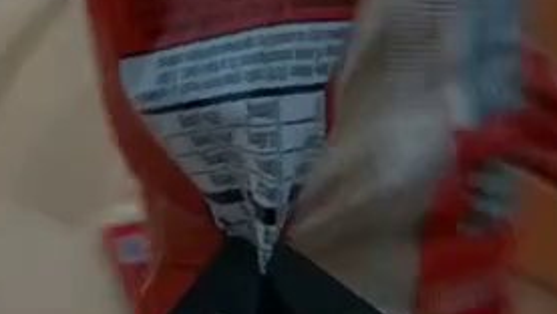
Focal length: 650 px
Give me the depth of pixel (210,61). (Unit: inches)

roughly 4.2 in

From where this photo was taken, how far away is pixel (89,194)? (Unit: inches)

roughly 12.9 in

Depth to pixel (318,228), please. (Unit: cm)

roughly 11.5 cm

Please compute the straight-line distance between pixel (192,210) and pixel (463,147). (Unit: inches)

roughly 2.1 in

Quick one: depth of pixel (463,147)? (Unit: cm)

roughly 12.7 cm

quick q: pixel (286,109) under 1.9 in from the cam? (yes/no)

no

